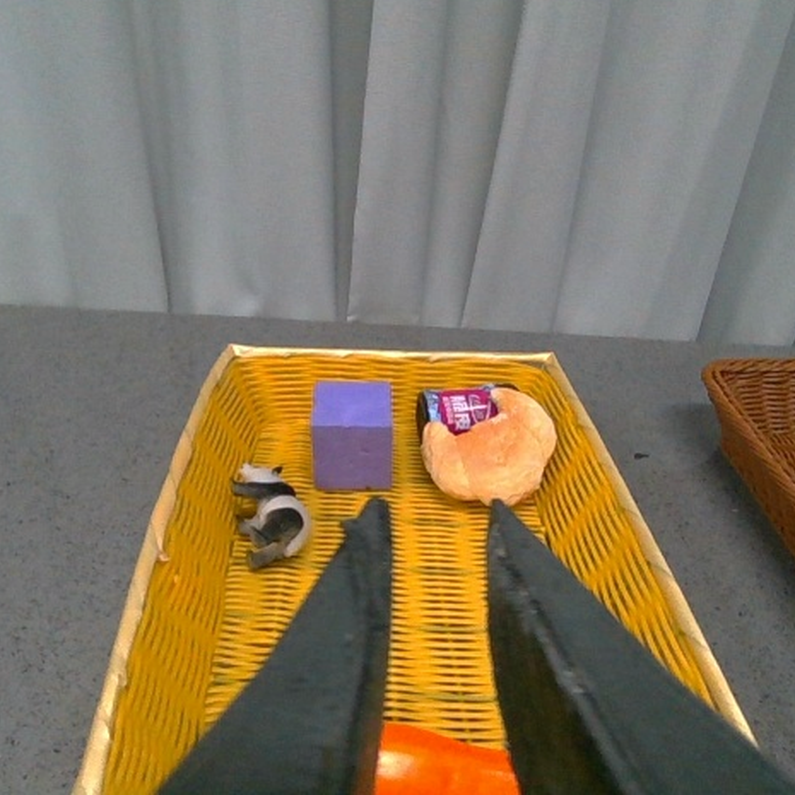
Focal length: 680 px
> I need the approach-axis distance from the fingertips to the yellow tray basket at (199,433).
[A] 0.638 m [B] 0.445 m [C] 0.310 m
[C]
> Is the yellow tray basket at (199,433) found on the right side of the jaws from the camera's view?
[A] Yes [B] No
[B]
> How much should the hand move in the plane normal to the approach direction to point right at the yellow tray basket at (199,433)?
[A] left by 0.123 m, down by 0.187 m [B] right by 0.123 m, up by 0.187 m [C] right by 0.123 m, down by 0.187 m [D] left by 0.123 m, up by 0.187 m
[A]
